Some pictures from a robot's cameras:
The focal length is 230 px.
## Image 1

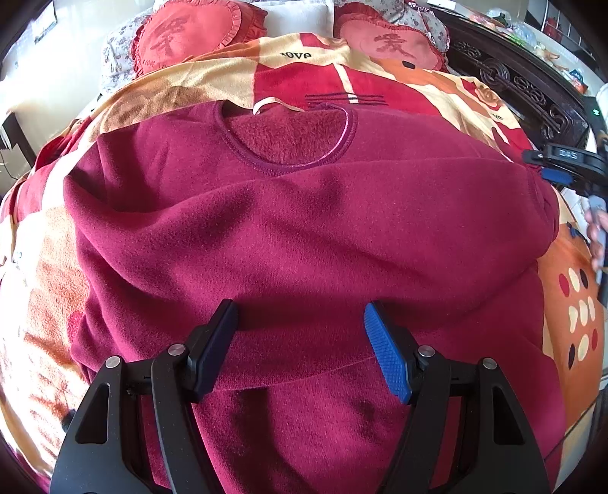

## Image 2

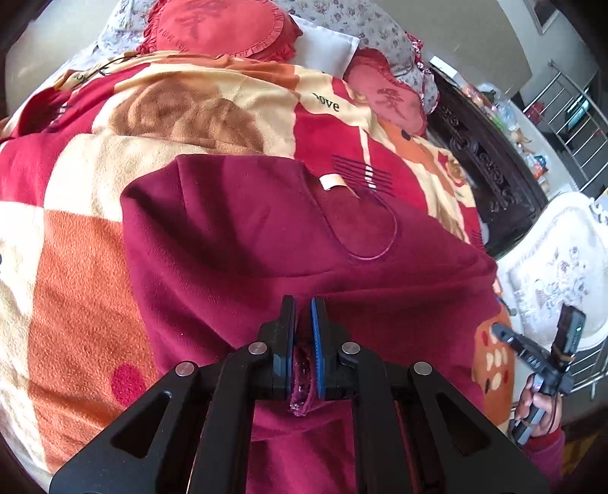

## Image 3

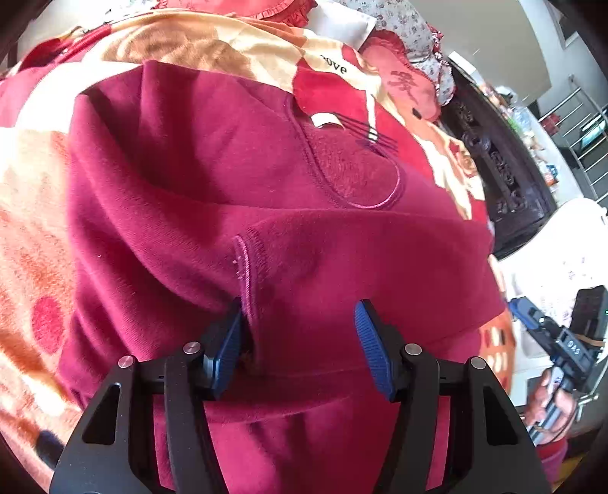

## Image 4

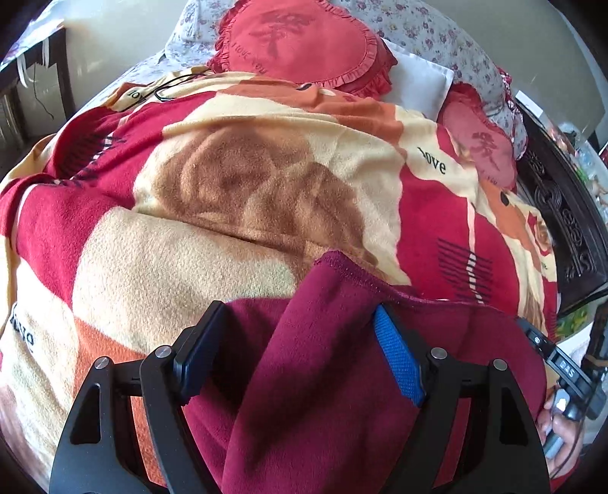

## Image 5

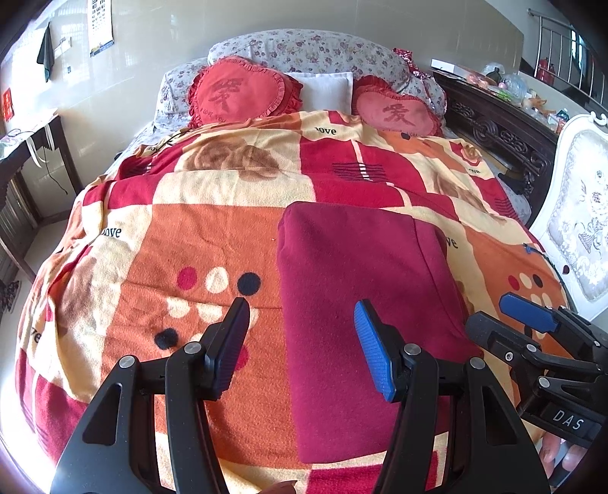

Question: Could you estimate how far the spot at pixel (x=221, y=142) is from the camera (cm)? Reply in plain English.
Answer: Its depth is about 41.5 centimeters.

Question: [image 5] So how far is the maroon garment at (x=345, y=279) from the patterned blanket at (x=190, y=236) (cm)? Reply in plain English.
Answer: Straight line: 22.2 centimeters.

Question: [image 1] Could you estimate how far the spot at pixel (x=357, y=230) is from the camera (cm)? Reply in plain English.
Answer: That's 13.1 centimeters.

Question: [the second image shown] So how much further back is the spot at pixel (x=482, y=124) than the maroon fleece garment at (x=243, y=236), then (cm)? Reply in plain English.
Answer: Roughly 58.8 centimeters.

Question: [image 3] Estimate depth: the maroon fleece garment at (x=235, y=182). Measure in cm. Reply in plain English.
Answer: Estimated at 12.3 centimeters.

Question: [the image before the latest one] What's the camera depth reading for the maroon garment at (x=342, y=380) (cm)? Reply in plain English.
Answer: About 9.8 centimeters from the camera.

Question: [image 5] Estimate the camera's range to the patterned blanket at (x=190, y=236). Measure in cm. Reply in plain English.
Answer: The camera is 30.1 centimeters from the patterned blanket at (x=190, y=236).

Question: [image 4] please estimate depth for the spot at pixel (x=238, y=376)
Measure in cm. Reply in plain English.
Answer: Approximately 9.7 centimeters.

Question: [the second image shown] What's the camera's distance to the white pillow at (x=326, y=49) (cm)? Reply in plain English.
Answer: The white pillow at (x=326, y=49) sits about 47.7 centimeters away.

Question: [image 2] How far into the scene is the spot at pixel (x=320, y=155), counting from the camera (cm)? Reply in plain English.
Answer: About 31.5 centimeters from the camera.

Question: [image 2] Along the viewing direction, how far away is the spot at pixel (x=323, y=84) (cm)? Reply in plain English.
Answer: I'd estimate 36.4 centimeters.

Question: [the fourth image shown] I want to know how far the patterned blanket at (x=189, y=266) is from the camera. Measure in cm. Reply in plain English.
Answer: Roughly 11.8 centimeters from the viewpoint.

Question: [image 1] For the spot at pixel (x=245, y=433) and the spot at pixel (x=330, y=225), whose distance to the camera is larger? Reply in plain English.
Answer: The more distant is the spot at pixel (x=330, y=225).

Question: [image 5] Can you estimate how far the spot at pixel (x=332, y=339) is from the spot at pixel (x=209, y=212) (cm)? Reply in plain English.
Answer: It's about 24.6 centimeters.

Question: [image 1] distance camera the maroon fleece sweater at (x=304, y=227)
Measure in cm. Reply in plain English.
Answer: 13.0 centimeters, roughly.

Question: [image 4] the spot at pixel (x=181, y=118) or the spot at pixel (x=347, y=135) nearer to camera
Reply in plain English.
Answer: The spot at pixel (x=181, y=118).

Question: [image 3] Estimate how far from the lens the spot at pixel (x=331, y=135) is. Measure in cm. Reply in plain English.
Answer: The spot at pixel (x=331, y=135) sits about 15.9 centimeters away.

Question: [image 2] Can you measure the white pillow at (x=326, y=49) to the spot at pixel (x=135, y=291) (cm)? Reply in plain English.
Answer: About 70.7 centimeters apart.

